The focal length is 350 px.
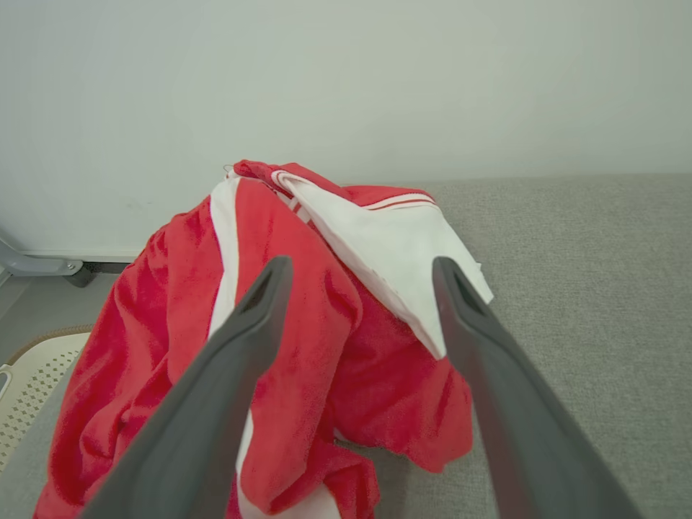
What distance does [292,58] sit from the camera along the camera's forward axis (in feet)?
1.22

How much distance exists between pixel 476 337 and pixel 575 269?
0.537 feet

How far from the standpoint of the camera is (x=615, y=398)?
0.15m

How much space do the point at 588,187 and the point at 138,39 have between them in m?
0.47

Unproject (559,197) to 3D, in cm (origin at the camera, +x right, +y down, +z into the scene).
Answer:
(14.7, -4.2, 23.5)

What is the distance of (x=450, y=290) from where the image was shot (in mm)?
86

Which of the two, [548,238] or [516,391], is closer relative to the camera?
[516,391]

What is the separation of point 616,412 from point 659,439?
0.058ft

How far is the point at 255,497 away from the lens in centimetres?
10.7

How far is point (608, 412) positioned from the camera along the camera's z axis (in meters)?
0.15

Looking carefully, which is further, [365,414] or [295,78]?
[295,78]

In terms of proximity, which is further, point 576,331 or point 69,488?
point 576,331

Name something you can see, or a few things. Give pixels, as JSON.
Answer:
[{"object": "cream perforated basket", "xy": [8, 404]}, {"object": "garment", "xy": [293, 347]}]

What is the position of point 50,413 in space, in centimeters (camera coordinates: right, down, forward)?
(-19.3, 10.1, 22.6)

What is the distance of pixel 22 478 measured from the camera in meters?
0.20

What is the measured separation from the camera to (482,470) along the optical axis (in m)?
0.15

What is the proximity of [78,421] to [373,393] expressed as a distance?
13.4 centimetres

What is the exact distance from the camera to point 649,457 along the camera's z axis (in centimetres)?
13.9
